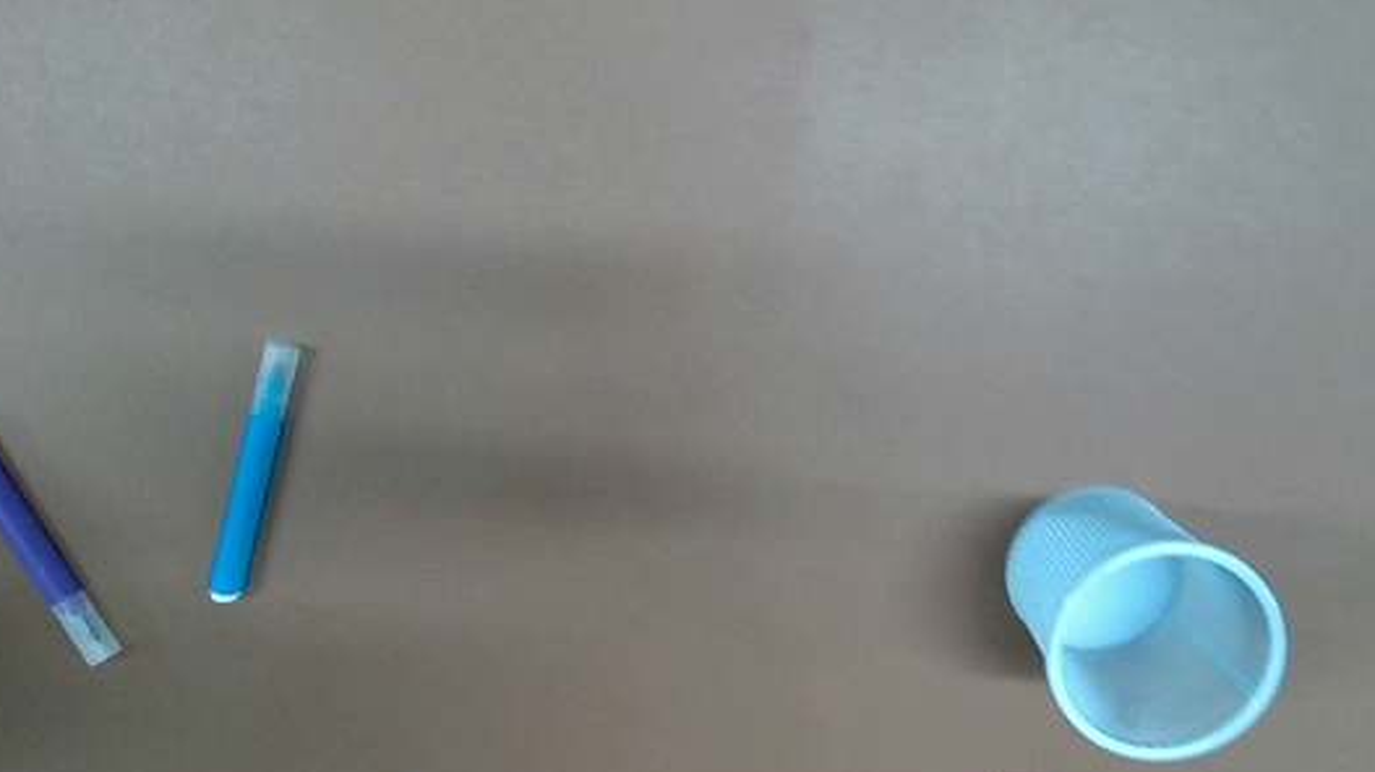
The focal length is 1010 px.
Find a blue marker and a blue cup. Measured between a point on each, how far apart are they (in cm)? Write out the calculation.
Blue marker: at (264, 429), depth ≈ 46.6 cm
Blue cup: at (1157, 629), depth ≈ 47.1 cm
Difference across the image ≈ 42.6 cm
Depth difference = 47.1 - 46.6 = 0.5 cm
Straight-line distance = √(difference across the image² + depth difference²) = √(42.6² + 0.5²) = 42.6 cm
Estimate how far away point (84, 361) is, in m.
0.47
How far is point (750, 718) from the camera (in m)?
0.50
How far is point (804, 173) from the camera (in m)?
0.44
